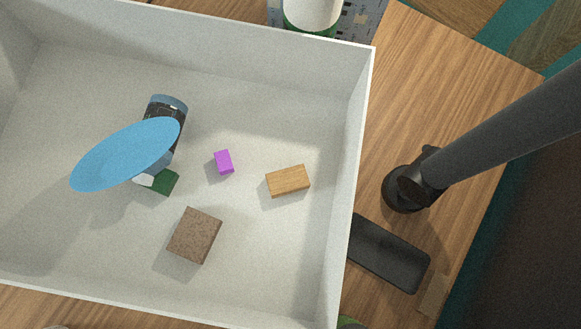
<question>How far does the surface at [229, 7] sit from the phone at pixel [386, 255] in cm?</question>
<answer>Estimated: 55.9 cm.</answer>
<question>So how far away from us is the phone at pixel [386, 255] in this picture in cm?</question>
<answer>The depth is 59.6 cm.</answer>
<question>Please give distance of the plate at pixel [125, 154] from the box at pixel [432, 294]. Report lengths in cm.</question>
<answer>The distance is about 51.5 cm.</answer>
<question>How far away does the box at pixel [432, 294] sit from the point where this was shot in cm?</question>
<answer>It's roughly 56.6 cm from the lens.</answer>
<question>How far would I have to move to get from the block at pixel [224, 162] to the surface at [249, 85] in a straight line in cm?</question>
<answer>About 16.3 cm, straight-line.</answer>
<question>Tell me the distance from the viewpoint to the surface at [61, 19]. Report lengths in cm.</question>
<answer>It's 59.5 cm away.</answer>
